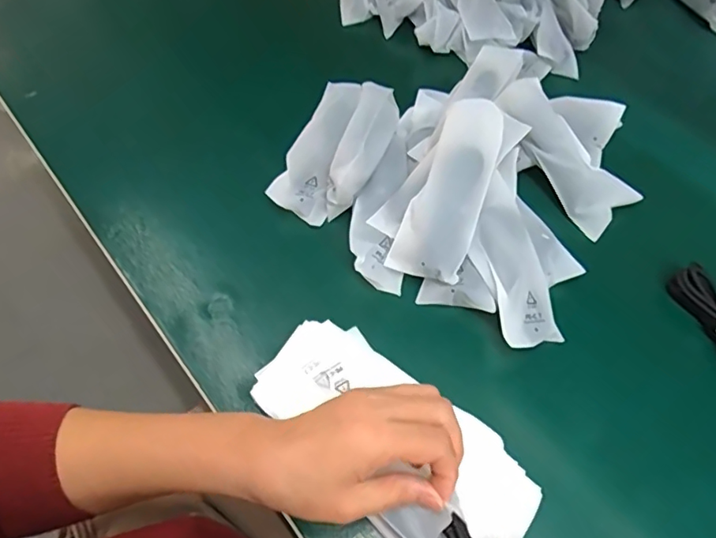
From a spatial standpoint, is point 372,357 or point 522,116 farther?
point 522,116

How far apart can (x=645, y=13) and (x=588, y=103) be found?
0.917 ft

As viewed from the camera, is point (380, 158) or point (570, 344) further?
point (380, 158)

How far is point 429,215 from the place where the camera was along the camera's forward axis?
434mm

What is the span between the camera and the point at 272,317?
0.436m

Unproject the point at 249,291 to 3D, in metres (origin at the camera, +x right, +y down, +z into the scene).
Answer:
(-0.091, 0.019, 0.448)

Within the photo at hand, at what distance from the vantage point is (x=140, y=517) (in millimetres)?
414

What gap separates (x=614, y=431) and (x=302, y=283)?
26.8cm

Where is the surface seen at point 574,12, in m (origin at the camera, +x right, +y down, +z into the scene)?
(0.237, -0.281, 0.581)

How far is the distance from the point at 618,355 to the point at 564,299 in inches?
2.37

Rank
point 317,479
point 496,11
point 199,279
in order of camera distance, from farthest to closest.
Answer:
point 496,11
point 199,279
point 317,479

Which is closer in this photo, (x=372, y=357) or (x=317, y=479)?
(x=317, y=479)

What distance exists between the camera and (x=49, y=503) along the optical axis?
317 mm

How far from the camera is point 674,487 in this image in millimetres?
377

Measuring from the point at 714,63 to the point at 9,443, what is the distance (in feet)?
2.472

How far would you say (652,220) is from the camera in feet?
1.549

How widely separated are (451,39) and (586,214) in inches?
9.86

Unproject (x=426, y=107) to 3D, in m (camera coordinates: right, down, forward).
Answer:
(0.066, -0.155, 0.509)

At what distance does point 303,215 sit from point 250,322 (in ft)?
0.354

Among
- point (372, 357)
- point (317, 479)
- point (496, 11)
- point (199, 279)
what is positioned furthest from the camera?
point (496, 11)

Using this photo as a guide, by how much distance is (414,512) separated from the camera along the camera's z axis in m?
0.308

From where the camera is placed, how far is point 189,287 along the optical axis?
1.466 feet

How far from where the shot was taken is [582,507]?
1.202 feet
